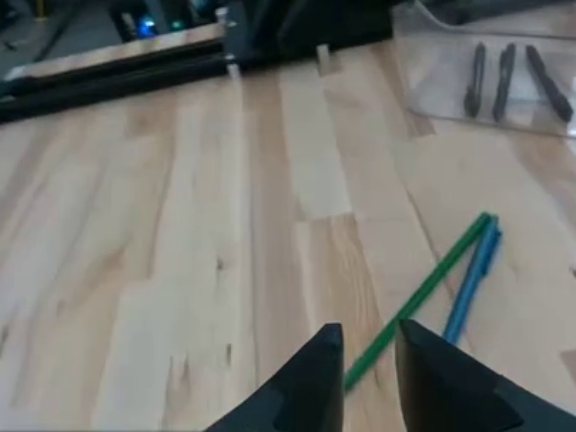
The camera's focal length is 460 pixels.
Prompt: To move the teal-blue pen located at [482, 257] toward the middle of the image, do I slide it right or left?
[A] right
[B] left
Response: B

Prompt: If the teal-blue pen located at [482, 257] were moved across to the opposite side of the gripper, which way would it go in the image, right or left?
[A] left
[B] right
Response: A

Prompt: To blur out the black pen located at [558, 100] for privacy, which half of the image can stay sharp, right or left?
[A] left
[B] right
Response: A

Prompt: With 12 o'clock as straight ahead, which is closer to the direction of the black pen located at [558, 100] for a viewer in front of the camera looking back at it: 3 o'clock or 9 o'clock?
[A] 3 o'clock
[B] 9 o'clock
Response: B

